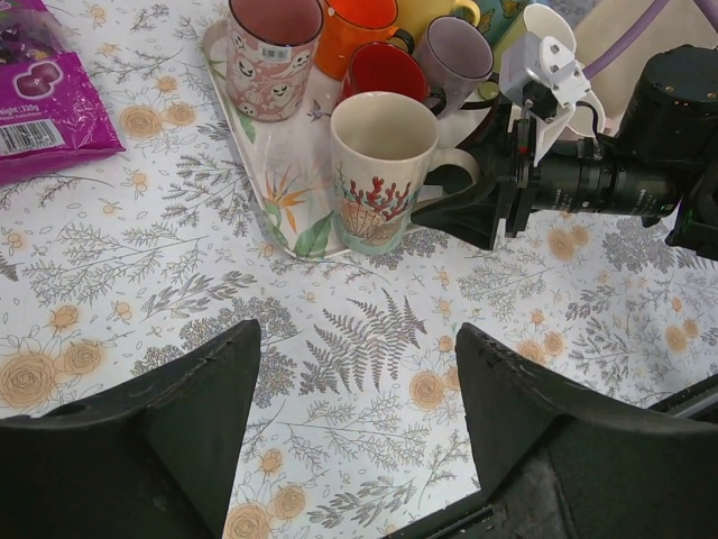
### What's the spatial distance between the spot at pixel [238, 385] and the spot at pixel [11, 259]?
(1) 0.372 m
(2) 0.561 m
1

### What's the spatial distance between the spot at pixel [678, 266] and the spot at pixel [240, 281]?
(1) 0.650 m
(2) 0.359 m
1

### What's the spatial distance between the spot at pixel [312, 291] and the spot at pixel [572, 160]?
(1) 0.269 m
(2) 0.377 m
1

